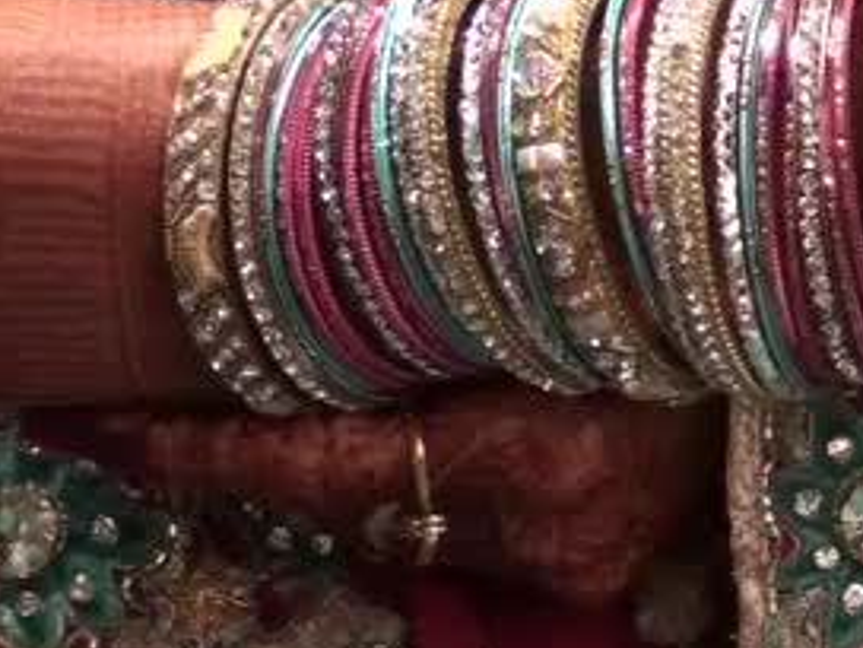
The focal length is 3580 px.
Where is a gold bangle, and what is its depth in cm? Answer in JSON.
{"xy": [569, 185], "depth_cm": 53.5}
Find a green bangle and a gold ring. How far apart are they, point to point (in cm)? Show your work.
Green bangle: at (388, 160), depth ≈ 53.7 cm
Gold ring: at (420, 519), depth ≈ 57.7 cm
Gap across the image ≈ 5.7 cm
Depth gap = 57.7 - 53.7 = 4.0 cm
Straight-line distance = √(gap across the image² + depth gap²) = √(5.7² + 4.0²) = 7.0 cm
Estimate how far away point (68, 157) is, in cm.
55.0
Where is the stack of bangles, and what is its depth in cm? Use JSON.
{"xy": [623, 182], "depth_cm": 53.6}
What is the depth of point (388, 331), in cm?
55.1
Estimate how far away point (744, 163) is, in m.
0.533
